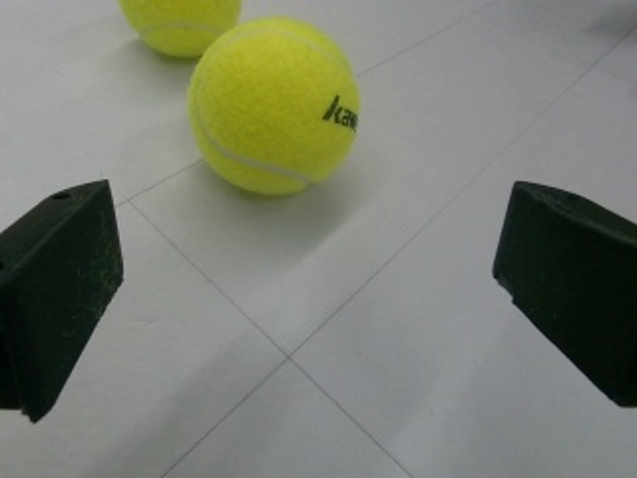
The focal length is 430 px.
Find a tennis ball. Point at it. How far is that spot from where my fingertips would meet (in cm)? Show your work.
Where the fingertips would meet: at (299, 220), depth ≈ 10.8 cm
Tennis ball: at (273, 84), depth ≈ 13.8 cm
Ahead = object depth - fingertip depth = 13.8 - 10.8 = 3.0 cm
Right of the fingertips ≈ -0.7 cm
Down from the fingertips ≈ -4.5 cm
Distance = √(ahead² + right² + down²) = √(3.0² + (-0.7)² + (-4.5)²) = 5.5 cm
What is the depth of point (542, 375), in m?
0.146
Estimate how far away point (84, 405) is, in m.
0.123
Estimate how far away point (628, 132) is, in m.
0.248
